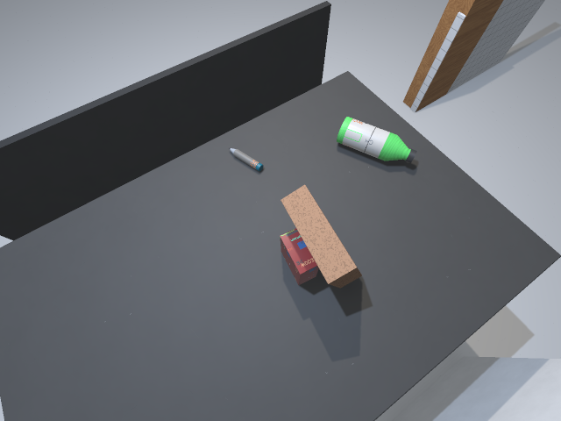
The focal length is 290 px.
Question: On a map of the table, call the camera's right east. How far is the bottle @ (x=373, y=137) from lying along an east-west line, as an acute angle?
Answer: about 29 deg

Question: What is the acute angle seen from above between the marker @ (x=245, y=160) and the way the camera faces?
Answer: about 50 deg

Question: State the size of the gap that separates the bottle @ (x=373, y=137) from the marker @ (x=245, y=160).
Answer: about 19 centimeters

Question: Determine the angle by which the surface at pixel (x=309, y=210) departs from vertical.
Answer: about 71 deg

